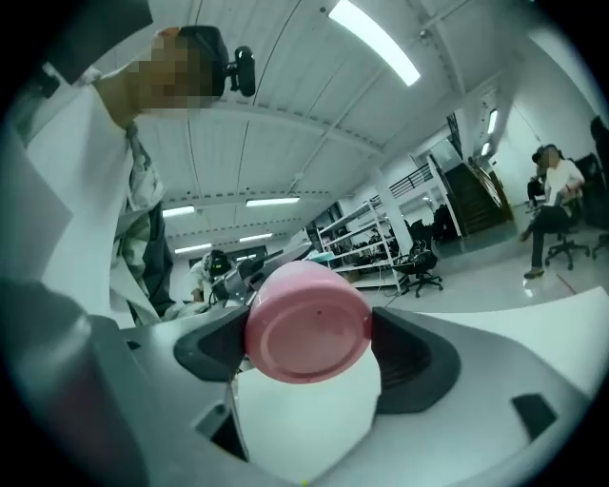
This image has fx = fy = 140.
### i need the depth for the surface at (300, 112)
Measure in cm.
Around 149.7 centimeters.

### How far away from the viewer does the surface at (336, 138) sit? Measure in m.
The depth is 1.872 meters.

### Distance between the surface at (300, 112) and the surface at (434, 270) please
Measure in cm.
They're about 335.5 centimeters apart.

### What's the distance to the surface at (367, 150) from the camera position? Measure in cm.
Maybe 226.1 centimeters.

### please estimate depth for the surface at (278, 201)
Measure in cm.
Roughly 294.3 centimeters.

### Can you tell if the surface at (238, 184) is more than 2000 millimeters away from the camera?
Yep.

